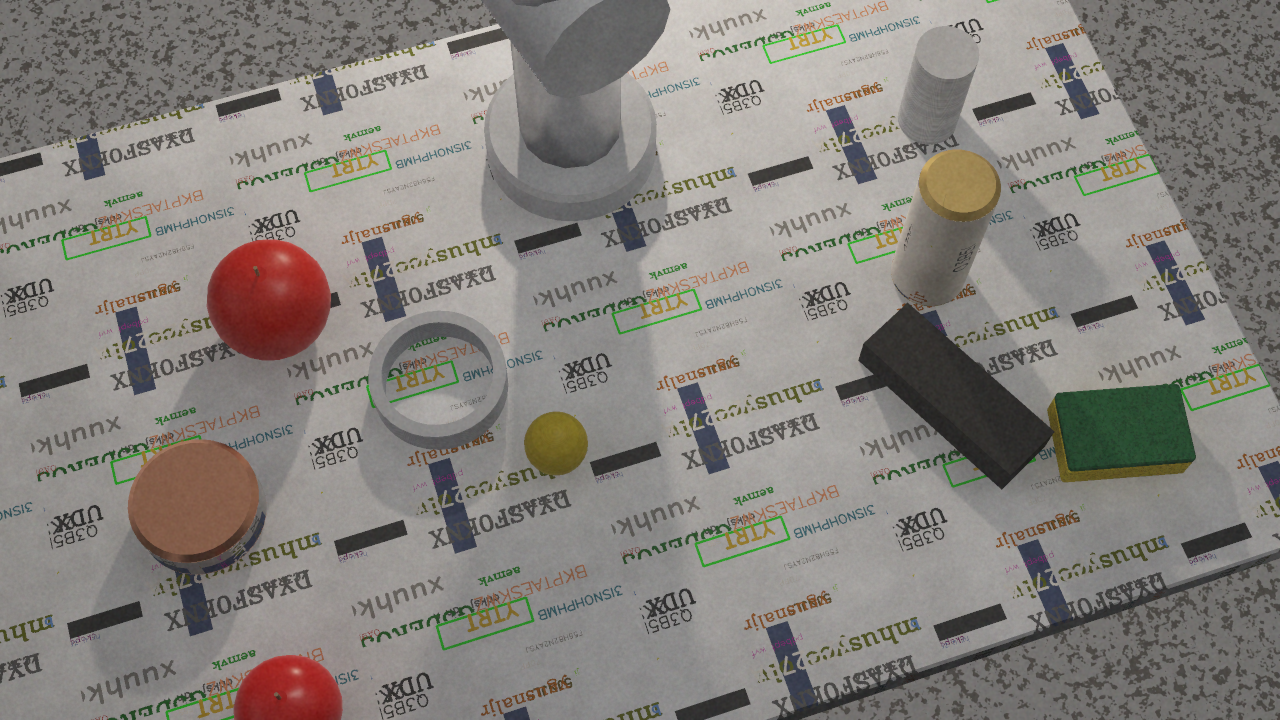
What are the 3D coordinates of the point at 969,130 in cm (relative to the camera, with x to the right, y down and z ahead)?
(24.5, -17.1, 126.5)

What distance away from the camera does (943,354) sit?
1.159 m

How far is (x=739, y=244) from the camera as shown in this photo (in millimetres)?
1225

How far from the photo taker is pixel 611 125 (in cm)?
118.8

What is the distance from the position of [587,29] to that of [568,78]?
0.044 metres

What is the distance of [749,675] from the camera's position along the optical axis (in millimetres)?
1098

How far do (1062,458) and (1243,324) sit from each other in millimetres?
1093

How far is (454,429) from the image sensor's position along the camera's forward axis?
113.9 cm

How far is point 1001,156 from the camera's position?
1256 millimetres

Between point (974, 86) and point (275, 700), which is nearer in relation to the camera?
point (275, 700)

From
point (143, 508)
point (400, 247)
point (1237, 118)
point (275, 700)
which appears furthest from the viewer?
point (1237, 118)

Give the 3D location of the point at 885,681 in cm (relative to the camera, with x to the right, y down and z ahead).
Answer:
(15.9, 20.8, 109.8)

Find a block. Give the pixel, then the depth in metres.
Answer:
(955, 395), 1.147 metres

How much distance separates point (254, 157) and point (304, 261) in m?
0.146

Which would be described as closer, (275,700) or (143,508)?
(275,700)

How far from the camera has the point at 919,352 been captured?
3.804 feet

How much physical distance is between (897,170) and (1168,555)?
0.336 meters

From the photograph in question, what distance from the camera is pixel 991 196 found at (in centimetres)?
108.9

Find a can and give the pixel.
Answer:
(944,226)
